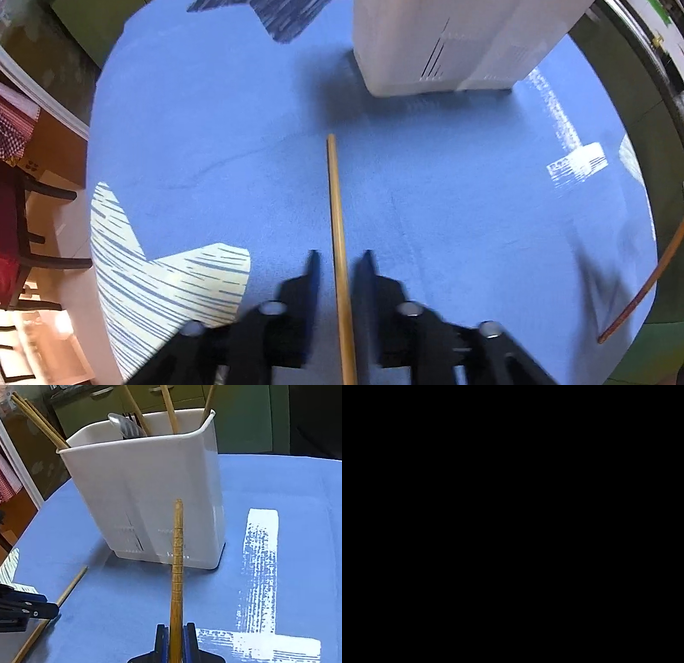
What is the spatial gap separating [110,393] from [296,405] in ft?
3.280

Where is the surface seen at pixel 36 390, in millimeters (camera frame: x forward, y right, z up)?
(1318, -766, 806)

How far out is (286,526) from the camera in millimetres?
318

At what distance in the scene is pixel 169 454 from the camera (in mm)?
202

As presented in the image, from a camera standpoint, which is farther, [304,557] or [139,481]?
[304,557]

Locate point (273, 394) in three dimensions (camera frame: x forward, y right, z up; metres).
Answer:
(1.414, 0.591, 0.791)

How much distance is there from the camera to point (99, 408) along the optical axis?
148.5cm

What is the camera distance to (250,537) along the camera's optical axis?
12.52 inches

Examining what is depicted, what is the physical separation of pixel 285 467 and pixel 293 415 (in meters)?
1.037

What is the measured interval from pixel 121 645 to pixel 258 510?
24.1cm

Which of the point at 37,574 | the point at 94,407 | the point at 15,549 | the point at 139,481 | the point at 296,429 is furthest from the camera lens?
the point at 94,407

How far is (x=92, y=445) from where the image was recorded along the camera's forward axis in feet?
0.718

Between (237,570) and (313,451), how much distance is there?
1.108 metres

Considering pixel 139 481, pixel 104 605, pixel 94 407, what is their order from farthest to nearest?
pixel 94 407, pixel 104 605, pixel 139 481

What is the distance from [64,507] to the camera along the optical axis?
18.88 inches

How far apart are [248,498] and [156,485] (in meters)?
0.187

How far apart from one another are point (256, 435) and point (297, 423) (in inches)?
17.94

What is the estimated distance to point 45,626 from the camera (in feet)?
0.920

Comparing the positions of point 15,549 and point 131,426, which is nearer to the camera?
point 131,426

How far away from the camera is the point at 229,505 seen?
37.2 centimetres

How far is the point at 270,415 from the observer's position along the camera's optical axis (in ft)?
5.132

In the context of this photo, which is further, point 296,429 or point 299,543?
point 296,429

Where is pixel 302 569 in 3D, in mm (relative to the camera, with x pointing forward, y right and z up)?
(265, 141, -44)
